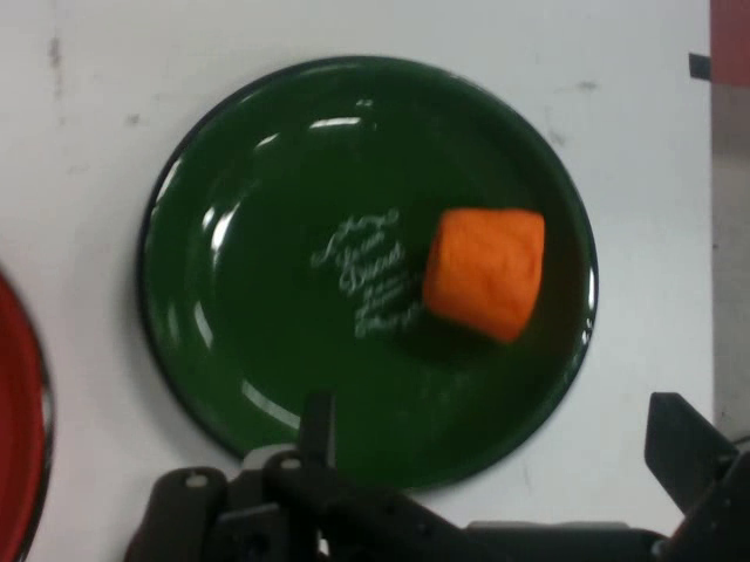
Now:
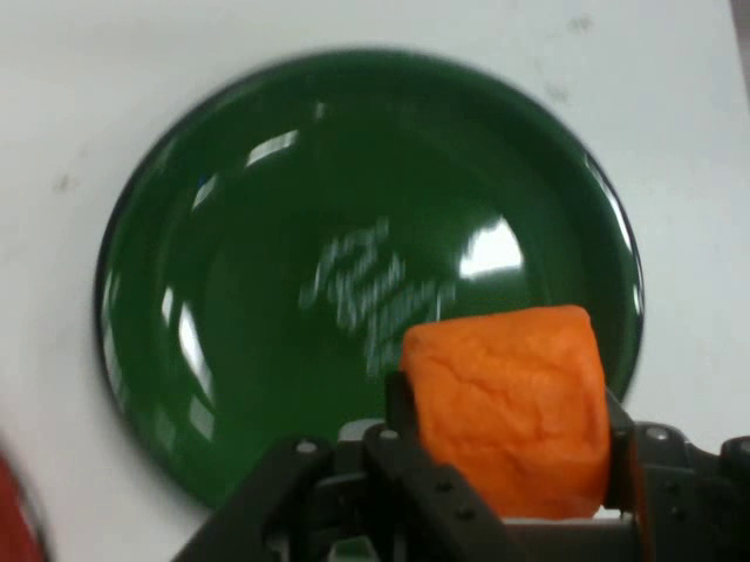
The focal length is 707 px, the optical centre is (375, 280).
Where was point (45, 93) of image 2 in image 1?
[136, 43]
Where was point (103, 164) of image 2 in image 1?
[172, 111]
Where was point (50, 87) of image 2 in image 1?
[141, 40]
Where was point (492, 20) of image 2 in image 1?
[516, 68]
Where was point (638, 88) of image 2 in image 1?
[625, 148]
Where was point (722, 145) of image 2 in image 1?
[686, 209]
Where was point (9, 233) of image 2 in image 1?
[82, 150]
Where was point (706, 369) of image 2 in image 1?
[639, 387]
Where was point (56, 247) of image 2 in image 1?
[119, 170]
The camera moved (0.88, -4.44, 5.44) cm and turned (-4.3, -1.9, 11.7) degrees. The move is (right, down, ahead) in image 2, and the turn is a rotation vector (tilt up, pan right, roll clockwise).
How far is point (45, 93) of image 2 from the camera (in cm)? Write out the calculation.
Match in image 1: (136, 43)
Lens distortion: small
Without the rotation = (136, 43) rotated by (4.3, 1.9, -11.7) degrees = (107, 38)
Disparity in x = 107 - 45 = 62 px
Pixels from centre = 107 - 375 = -268 px
Depth = (focal length * move right - pixels from centre * move ahead) / disparity = (707 * 0.88 - (-268) * 5.44) / 62 = (622.16 - (-1457.92)) / 62 = 2080.08 / 62 = 33.5 cm
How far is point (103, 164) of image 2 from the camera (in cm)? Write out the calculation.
Match in image 1: (172, 111)
Lens distortion: small
Without the rotation = (172, 111) rotated by (4.3, 1.9, -11.7) degrees = (158, 99)
Disparity in y = 99 - 164 = -65 px
Pixels from centre = 99 - 280 = -181 px
Depth = (focal length * move down - pixels from centre * move ahead) / disparity = (707 * (-4.44) - (-181) * 5.44) / (-65) = (-3139.08 - (-984.64)) / (-65) = -2154.44 / (-65) = 33.1 cm
